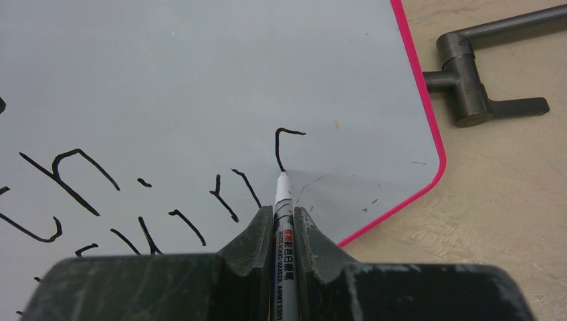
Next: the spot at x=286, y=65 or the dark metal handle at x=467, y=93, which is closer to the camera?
The spot at x=286, y=65.
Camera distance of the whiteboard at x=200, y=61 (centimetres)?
Approx. 15.2 cm.
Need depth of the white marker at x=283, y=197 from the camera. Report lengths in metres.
Approx. 0.154 m.
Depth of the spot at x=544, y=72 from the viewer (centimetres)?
Approx. 25.9 cm.
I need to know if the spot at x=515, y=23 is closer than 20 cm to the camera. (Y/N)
N.
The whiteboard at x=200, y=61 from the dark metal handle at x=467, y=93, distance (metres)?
Approx. 0.220 m.
